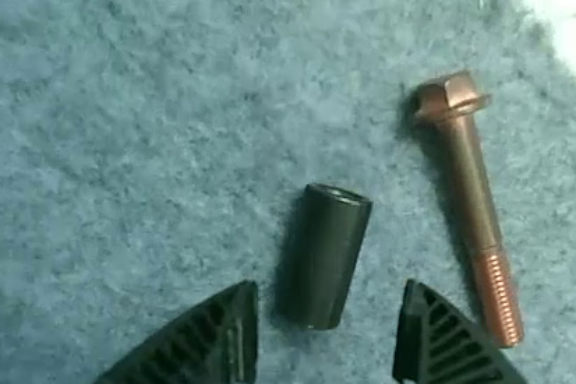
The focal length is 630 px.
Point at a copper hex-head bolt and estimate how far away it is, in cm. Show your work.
Position in the image: (473, 212)
Edge pixels: (441, 77), (517, 297)
Size in the image = sqrt((517 - 441)^2 + (297 - 77)^2) = 233 px
True size: about 6.4 cm
Depth = focal length * true size / size in the image = 630 * 6.4 / 233 = 17.3 cm
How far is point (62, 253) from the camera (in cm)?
16.9
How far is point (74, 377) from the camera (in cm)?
17.3
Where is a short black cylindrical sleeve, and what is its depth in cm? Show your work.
Position in the image: (327, 254)
Edge pixels: (298, 325), (338, 187)
Size in the image = sqrt((338 - 298)^2 + (325 - 187)^2) = 144 px
True size: about 3.6 cm
Depth = focal length * true size / size in the image = 630 * 3.6 / 144 = 15.8 cm
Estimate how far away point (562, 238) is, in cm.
17.6
